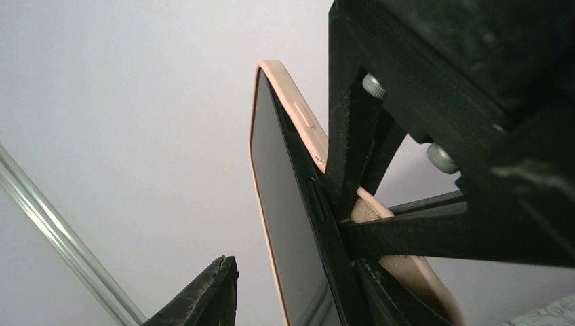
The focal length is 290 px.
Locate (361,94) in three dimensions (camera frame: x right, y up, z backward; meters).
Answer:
(0.018, 0.016, -0.071)

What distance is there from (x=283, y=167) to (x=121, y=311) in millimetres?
604

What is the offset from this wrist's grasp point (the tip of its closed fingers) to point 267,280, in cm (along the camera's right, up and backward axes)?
(-3.7, -16.3, -39.4)

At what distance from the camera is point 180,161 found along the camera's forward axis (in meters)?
0.482

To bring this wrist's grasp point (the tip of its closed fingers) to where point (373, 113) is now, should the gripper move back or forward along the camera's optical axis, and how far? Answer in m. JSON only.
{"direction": "back", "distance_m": 0.017}

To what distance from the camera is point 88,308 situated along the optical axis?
1.714ft

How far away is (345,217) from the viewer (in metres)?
0.100

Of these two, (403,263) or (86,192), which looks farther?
(86,192)

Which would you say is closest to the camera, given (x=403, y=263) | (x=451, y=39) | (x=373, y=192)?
(x=451, y=39)

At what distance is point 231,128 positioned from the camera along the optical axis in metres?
0.450

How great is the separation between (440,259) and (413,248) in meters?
0.410

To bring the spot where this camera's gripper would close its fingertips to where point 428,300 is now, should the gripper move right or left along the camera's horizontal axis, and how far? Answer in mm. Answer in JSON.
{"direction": "right", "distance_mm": 35}

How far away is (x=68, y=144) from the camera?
20.43 inches

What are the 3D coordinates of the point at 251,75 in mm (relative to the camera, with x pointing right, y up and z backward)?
(-53, 125, -426)

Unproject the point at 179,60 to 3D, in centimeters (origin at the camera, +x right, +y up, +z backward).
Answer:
(-16.7, 15.5, -44.7)

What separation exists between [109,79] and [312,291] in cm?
52.1

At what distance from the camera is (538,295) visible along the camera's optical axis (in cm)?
39.0

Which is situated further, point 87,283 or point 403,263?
point 87,283

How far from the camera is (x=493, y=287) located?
0.405 metres

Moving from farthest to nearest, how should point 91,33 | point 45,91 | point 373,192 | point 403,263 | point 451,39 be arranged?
point 45,91 → point 91,33 → point 373,192 → point 403,263 → point 451,39

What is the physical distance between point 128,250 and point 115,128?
228 millimetres

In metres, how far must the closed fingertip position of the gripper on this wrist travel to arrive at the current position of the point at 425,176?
0.346

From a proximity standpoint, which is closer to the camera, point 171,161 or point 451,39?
point 451,39

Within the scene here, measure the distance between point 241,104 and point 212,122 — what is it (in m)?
0.057

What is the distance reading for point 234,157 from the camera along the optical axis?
461 mm

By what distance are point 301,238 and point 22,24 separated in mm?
656

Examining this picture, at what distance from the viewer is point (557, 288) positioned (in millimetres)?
382
